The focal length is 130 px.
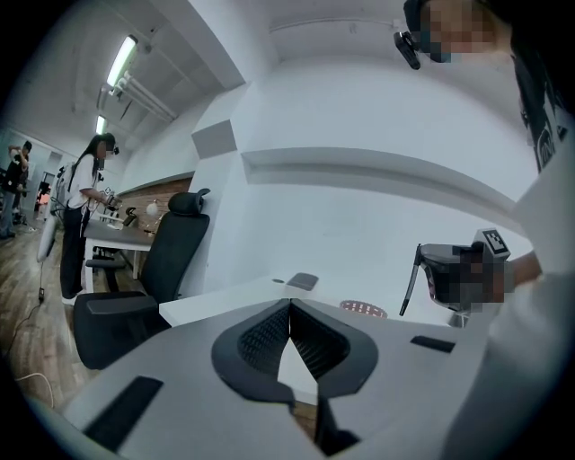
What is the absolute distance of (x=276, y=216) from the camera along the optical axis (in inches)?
32.85

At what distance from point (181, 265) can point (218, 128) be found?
84.5 cm

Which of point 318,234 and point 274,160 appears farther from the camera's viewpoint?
point 274,160

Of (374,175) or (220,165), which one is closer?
(374,175)

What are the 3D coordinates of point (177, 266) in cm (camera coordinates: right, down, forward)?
(-51.3, 16.9, 51.7)

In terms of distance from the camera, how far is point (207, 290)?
69.7 cm

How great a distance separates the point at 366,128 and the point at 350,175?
0.936ft

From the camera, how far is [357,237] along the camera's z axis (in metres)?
0.680

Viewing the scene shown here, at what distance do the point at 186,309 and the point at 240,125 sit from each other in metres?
1.008

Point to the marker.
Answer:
(412, 280)

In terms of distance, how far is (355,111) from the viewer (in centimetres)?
62.7

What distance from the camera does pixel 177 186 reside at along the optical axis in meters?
1.229

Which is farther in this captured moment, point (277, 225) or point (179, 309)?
point (277, 225)

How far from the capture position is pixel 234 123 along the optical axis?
687mm

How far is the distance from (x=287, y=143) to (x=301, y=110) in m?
0.314

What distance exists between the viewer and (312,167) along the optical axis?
0.804 m

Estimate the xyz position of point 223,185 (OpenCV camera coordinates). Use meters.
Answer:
(-0.392, -0.271, 0.755)

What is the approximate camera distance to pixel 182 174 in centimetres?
107.8
